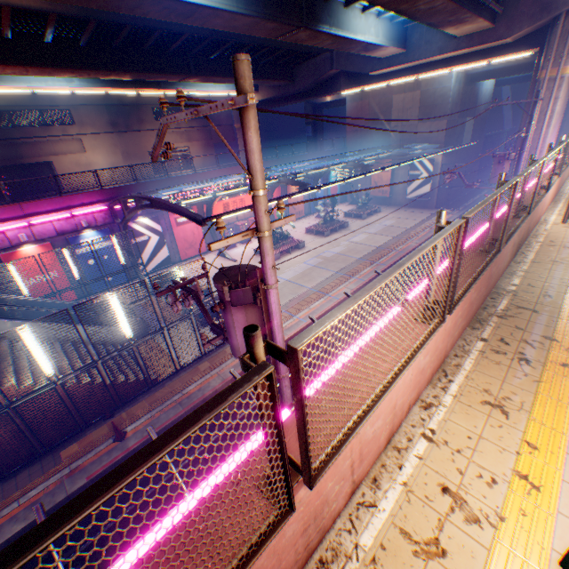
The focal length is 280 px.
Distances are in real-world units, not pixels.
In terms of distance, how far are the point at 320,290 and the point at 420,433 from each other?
616 inches

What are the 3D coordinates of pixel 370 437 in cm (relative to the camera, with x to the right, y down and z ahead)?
(80, 143, 264)

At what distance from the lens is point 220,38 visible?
18.9 m

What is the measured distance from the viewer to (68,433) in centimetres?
1071

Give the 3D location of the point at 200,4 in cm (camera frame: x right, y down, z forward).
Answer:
(-316, -1051, 1070)

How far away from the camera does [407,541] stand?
2412 millimetres

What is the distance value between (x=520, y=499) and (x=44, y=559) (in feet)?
41.8

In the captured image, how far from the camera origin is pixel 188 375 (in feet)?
42.5

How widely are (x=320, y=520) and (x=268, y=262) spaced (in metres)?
2.87

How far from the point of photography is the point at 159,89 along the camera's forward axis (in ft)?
81.8

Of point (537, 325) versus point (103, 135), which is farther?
point (103, 135)

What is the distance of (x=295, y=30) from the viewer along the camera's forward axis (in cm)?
1437

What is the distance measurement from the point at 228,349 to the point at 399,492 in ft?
40.3

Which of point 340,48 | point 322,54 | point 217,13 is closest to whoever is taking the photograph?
point 217,13

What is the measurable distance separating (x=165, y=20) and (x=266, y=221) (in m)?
13.5

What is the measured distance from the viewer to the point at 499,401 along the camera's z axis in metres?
3.50

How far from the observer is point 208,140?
4578cm

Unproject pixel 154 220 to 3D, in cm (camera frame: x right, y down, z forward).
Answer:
(-1046, -518, 2284)

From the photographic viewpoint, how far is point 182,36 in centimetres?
1808

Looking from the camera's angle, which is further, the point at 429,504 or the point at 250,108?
the point at 250,108

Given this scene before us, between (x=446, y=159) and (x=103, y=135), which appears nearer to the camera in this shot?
(x=446, y=159)

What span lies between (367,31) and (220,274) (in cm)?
2075

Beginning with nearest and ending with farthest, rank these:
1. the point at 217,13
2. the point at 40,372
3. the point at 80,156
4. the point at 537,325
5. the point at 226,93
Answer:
the point at 537,325 → the point at 40,372 → the point at 217,13 → the point at 226,93 → the point at 80,156
